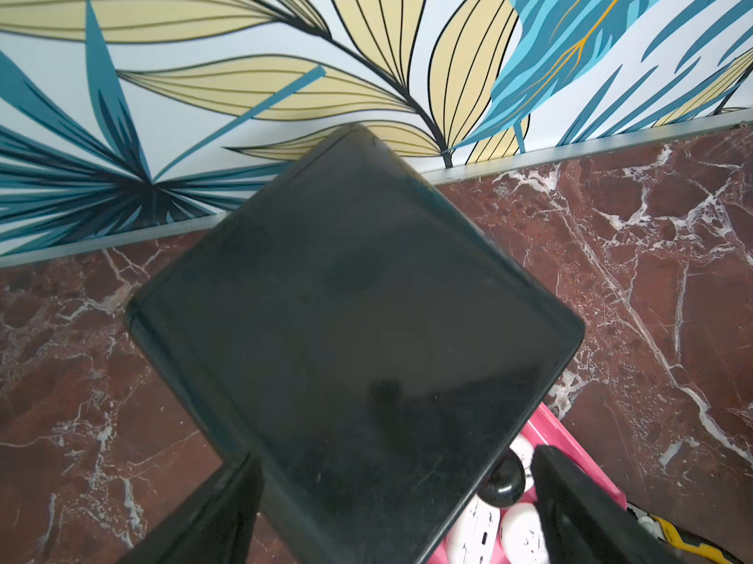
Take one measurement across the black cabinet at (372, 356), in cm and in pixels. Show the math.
Actual size ≈ 19.0 cm
Edge pixels: (246, 203), (477, 485)
Apparent size = sqrt((477 - 246)^2 + (485 - 203)^2) = 365 px
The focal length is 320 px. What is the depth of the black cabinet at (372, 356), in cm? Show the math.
Distance = focal length * actual size / apparent size = 320 * 19.0 / 365 = 16.7 cm
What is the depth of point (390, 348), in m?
0.167
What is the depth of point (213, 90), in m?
0.275
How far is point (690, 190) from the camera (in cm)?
42.8
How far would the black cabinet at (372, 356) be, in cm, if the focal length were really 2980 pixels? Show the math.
Distance = focal length * actual size / apparent size = 2980 * 19.0 / 365 = 155.1 cm
